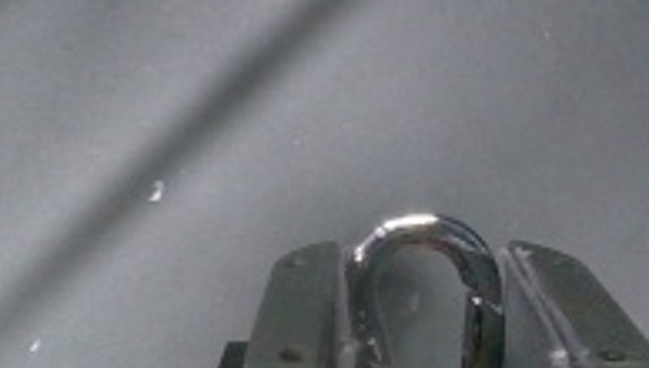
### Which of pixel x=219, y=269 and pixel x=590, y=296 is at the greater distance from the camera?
pixel x=219, y=269

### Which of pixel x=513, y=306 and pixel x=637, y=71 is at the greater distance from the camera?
pixel x=637, y=71

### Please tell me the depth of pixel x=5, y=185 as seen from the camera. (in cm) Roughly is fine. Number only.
12

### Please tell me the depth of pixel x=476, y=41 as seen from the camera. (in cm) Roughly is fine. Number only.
13

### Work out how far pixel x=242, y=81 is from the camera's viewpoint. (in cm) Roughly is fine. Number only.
13

